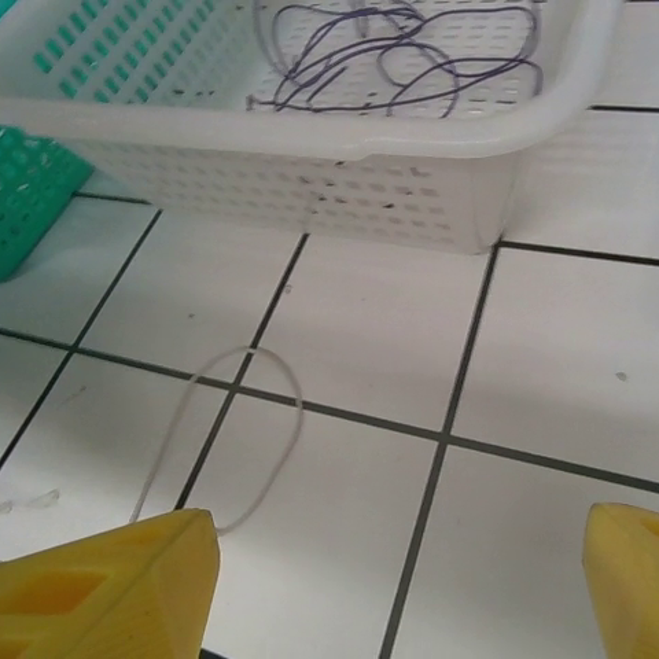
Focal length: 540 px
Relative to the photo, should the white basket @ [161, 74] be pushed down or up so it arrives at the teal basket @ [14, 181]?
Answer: Down.
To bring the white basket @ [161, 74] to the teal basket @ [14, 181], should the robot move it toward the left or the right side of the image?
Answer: Left.
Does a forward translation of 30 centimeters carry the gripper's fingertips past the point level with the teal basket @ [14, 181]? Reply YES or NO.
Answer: YES.
